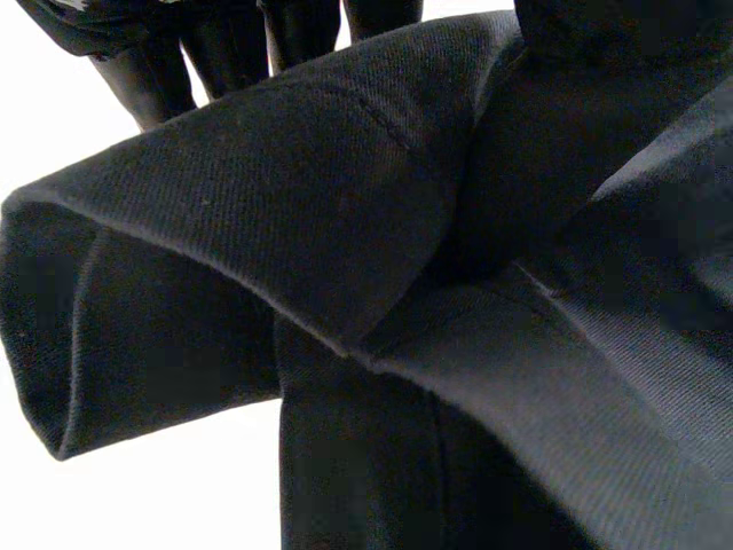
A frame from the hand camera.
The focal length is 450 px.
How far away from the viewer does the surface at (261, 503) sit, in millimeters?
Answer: About 671 mm.
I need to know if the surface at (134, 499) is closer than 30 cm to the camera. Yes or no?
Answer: No.
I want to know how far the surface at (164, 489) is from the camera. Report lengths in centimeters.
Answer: About 61 cm.
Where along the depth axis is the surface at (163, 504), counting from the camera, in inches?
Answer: About 24 in.
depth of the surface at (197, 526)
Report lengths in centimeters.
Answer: About 63 cm.
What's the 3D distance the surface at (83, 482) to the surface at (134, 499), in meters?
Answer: About 0.07 m.
